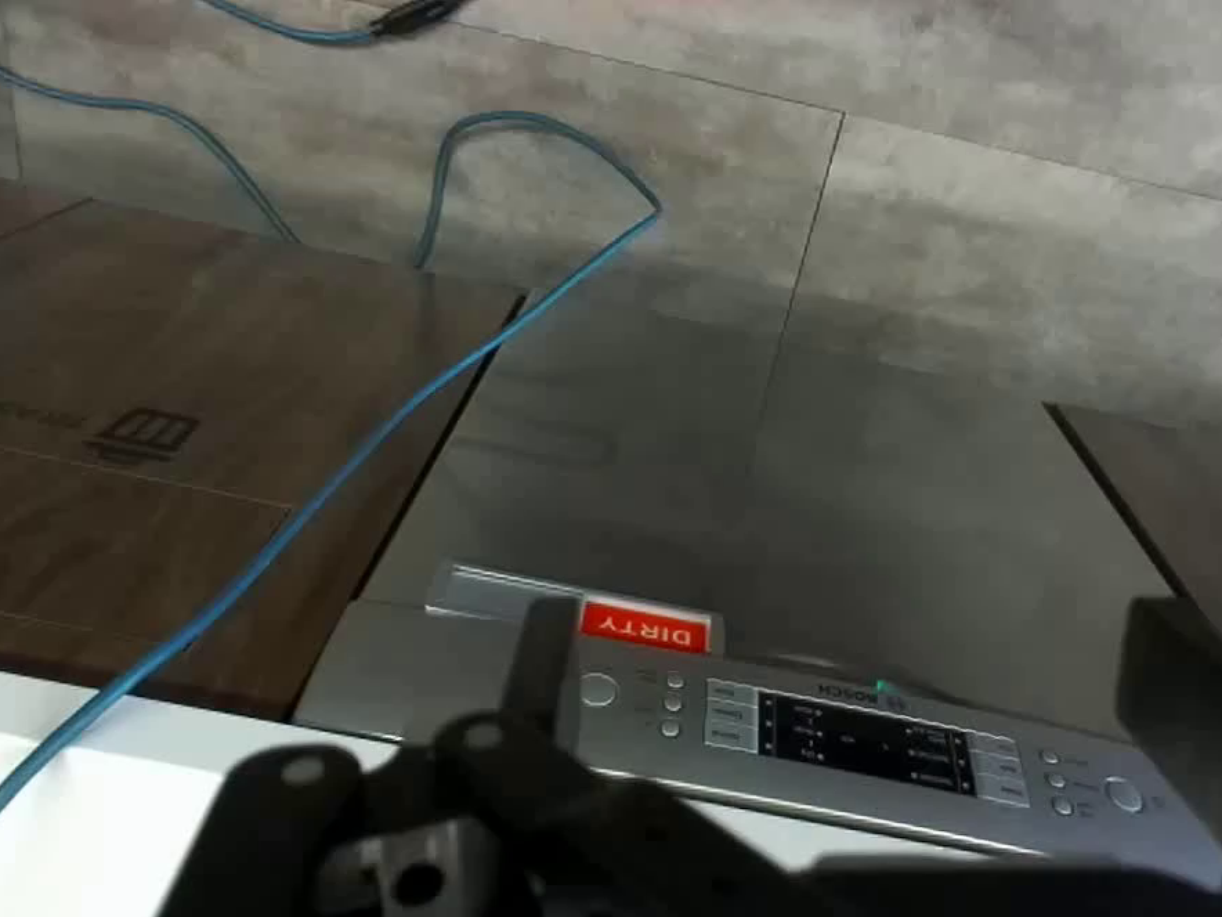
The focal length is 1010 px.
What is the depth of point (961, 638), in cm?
64.6
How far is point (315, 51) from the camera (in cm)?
101.6
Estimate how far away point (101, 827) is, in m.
0.42
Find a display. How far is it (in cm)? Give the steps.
Location: (856, 742)
Endpoints: (762, 722), (970, 763)
Size in the image = sqrt((970 - 762)**2 + (763 - 722)**2) = 212 px
Real size ~ 11.1 cm
Depth = focal length * real size / size in the image = 1010 * 11.1 / 212 = 52.9 cm
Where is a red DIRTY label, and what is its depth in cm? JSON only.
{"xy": [622, 624], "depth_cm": 59.7}
